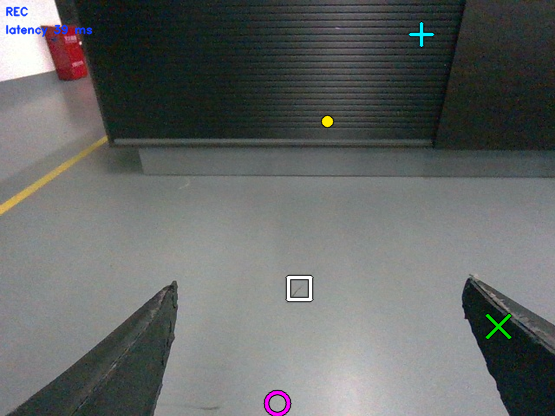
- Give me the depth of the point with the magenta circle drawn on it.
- Close to 664 mm.
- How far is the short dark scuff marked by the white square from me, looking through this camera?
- I'd estimate 943 mm.
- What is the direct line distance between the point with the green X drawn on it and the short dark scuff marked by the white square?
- Close to 879 mm.
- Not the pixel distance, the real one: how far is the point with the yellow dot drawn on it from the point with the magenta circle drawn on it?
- About 1038 mm, straight-line.
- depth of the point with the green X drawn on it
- The depth is 82 mm.
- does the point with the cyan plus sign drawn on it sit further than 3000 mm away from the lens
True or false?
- false
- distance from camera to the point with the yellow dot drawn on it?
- It's roughly 1377 mm from the lens.
